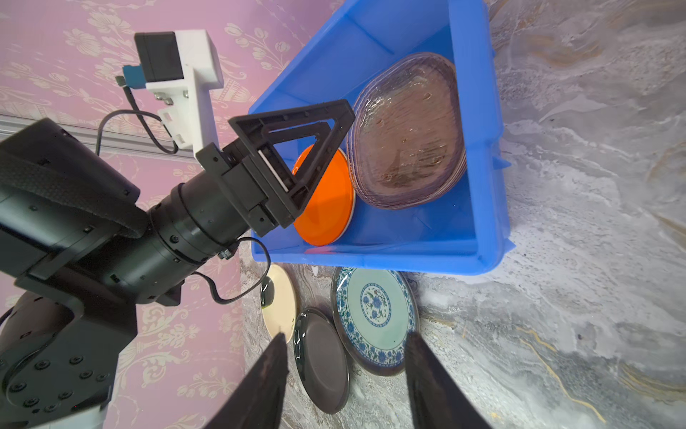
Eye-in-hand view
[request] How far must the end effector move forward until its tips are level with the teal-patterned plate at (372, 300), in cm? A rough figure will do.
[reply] 18
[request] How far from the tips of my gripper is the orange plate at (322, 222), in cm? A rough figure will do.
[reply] 29
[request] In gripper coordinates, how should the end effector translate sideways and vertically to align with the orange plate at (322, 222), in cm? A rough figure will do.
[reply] left 4, down 10
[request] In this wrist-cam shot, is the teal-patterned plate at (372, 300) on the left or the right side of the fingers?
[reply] right
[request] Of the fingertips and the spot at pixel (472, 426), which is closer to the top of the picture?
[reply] the fingertips
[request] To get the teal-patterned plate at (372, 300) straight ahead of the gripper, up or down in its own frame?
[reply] down
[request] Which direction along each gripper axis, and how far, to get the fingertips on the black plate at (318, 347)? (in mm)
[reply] left 45, down 296, forward 210
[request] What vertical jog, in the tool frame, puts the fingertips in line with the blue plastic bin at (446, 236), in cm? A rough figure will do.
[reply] down 5
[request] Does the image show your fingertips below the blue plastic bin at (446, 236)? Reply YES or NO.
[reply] YES
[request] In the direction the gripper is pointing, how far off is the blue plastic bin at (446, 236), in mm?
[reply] 158
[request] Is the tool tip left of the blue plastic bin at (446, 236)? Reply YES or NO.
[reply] YES
